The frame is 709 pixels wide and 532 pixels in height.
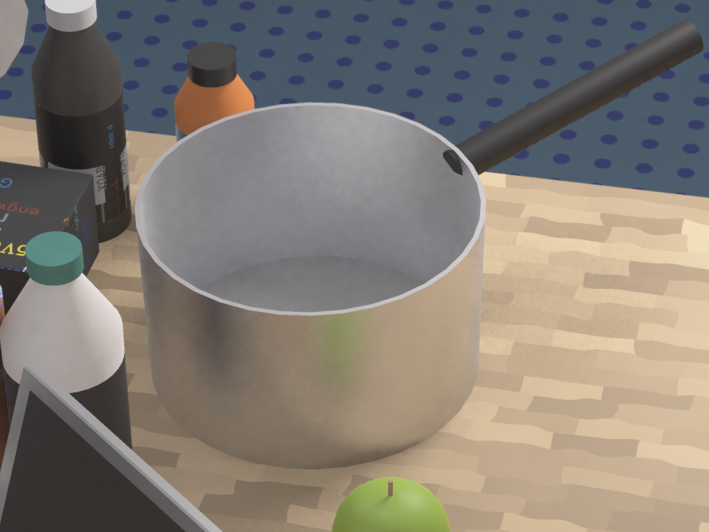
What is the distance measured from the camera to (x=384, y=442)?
5.911 feet

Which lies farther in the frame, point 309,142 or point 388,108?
point 388,108

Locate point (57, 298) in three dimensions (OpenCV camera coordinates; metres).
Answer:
(-0.157, 0.017, 1.676)

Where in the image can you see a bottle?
[83, 109]

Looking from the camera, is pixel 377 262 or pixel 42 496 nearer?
pixel 42 496

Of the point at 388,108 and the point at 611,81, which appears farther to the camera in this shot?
the point at 388,108

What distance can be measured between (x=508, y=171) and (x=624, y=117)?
0.476ft

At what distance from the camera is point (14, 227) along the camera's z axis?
1.883 m

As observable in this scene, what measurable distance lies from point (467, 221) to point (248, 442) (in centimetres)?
18.7

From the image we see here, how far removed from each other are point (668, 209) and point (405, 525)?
0.387m

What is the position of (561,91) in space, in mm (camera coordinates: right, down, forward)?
(122, -103, 1868)

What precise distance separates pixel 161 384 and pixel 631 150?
4.279ft

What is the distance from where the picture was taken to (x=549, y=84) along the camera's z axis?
10.368 ft

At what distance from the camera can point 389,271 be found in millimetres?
1936

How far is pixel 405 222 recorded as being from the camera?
75.31 inches

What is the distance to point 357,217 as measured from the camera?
1.927m

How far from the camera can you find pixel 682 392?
1.850 meters

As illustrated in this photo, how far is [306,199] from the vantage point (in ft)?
6.312
